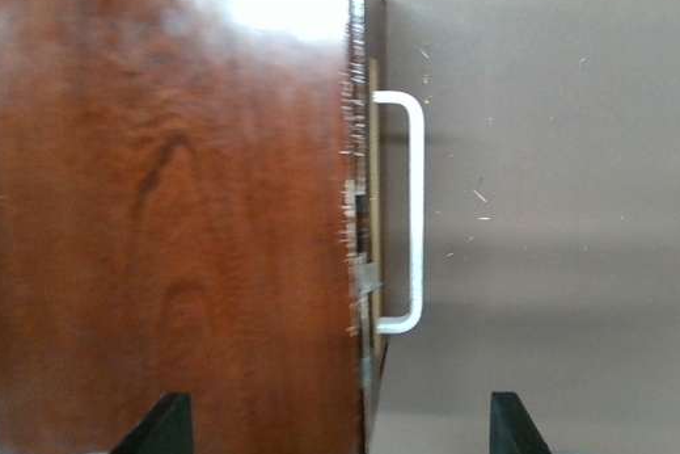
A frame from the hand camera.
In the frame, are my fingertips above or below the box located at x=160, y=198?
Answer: In the frame, the fingertips are below the box located at x=160, y=198.
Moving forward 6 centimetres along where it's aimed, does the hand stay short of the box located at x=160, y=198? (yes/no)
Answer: yes
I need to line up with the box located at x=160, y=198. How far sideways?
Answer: About 4.6 inches to the left, I think.
